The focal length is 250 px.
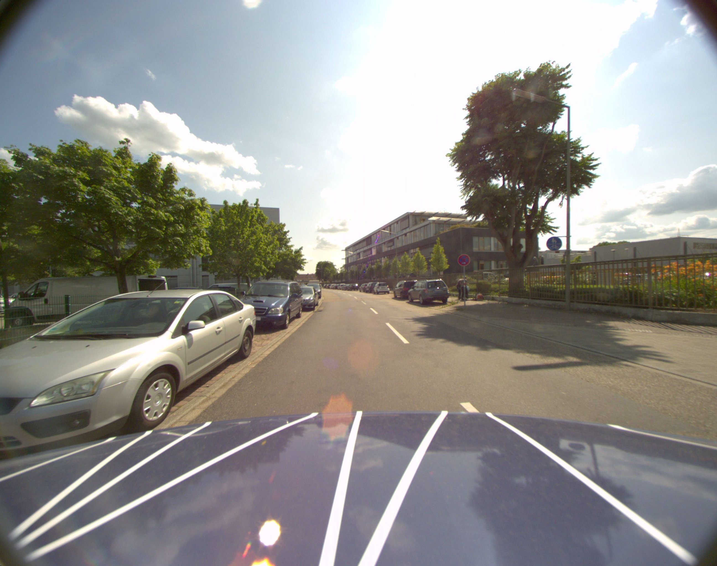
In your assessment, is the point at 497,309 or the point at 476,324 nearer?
the point at 476,324

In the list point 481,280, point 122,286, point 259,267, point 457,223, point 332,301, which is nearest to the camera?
point 122,286

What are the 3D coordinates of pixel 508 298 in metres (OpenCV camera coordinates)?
(8.70, 0.73, 14.76)

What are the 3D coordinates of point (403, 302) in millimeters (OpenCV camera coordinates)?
(3576, 1387, 20698)

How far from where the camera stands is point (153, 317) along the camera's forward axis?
4265 millimetres

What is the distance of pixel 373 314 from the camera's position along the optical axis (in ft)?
42.1

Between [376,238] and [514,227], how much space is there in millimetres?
60106

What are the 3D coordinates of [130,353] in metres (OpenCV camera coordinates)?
(-2.60, 0.76, 2.85)

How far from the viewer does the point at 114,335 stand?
4067 mm

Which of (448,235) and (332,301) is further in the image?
(448,235)

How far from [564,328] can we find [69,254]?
59.4ft

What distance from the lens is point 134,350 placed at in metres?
2.93

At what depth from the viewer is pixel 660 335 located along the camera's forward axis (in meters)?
6.80

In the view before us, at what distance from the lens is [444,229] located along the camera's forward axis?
153 feet

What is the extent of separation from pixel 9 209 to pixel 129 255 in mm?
3734

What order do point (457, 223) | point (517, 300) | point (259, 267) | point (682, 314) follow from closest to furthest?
point (682, 314), point (517, 300), point (259, 267), point (457, 223)

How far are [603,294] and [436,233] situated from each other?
37.4 m

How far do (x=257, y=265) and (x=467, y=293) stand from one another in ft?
50.9

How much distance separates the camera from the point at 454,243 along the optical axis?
3990cm

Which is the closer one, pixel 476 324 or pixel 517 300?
pixel 476 324

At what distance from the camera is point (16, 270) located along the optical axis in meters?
7.63

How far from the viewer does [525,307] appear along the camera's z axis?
1300 centimetres

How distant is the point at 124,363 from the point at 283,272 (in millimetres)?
33595
